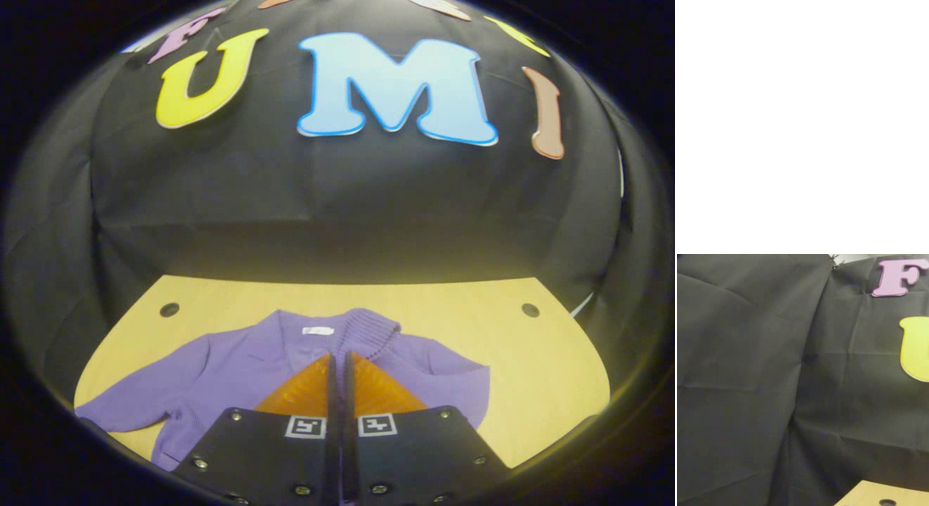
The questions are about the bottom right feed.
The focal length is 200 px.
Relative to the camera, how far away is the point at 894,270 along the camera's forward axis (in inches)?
27.04

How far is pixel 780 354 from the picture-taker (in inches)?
29.27

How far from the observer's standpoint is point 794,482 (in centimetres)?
75.9

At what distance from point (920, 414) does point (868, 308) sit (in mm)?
485

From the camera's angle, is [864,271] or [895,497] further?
[864,271]

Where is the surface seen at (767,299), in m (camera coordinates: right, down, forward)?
(-0.156, -0.310, 0.652)

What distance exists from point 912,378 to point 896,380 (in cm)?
5.0

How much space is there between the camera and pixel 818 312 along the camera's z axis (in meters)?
0.868

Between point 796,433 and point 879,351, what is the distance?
18.26 inches

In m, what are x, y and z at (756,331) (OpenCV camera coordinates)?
(-0.167, -0.175, 0.633)

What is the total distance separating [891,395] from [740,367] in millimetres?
464

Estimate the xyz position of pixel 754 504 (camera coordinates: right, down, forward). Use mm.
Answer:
(-239, 475, 606)

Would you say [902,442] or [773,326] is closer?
[902,442]

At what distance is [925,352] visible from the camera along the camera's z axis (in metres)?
0.488

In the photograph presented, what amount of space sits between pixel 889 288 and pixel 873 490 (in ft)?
2.695

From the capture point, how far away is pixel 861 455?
22.11 inches

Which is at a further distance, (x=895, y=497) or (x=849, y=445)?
(x=849, y=445)

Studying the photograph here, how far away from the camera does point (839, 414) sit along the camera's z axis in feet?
2.111

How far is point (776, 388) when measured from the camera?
0.736m

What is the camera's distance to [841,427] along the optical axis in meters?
0.625

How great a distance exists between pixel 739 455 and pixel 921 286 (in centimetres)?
89.8
